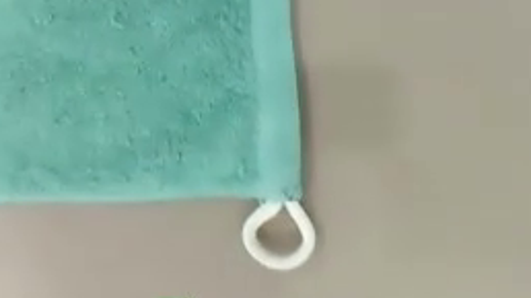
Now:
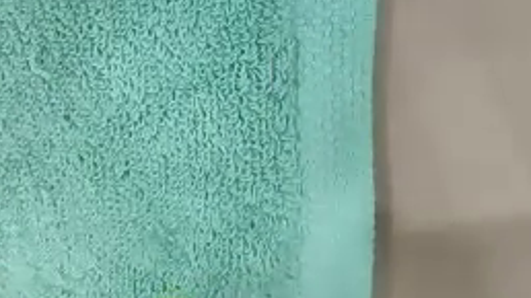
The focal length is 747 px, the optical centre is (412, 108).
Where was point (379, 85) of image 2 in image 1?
[294, 17]
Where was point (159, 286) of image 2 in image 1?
[183, 140]
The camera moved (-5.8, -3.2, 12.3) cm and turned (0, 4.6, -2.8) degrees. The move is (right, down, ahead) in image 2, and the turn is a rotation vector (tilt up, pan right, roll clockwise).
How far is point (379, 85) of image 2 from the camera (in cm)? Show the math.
Same point in image 1: (294, 17)
Lens distortion: small
With the camera's turn undone = (294, 17) rotated by (0, -4.6, 2.8) degrees = (236, 8)
Shift in x = 236 - 379 = -143 px
Pixels from centre = 236 - 412 = -176 px
Depth = (focal length · move right - pixels from centre · move ahead) / shift = (747 · (-5.8) - (-176) · 12.3) / (-143) = (-4332.6 - (-2164.8)) / (-143) = -2167.8 / (-143) = 15.2 cm
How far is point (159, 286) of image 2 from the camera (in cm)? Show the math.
Same point in image 1: (183, 140)
Lens distortion: too large to triangulate
Depth ≈ 15.9 cm
